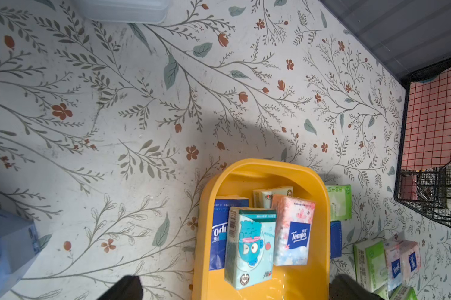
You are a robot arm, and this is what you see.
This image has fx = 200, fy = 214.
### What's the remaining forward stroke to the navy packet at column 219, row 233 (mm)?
~101 millimetres

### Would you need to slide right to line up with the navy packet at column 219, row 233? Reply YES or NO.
NO

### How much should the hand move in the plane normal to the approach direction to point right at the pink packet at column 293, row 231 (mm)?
right by 69 millimetres, down by 73 millimetres

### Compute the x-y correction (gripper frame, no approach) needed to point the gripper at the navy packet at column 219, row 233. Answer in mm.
left by 14 millimetres, down by 65 millimetres

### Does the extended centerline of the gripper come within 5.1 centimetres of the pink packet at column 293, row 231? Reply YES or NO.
NO

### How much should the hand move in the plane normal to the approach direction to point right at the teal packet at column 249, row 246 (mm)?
right by 17 millimetres, down by 68 millimetres

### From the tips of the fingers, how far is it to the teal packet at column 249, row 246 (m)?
~0.112 metres

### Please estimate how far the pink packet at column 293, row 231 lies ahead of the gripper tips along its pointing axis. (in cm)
~11.4 centimetres

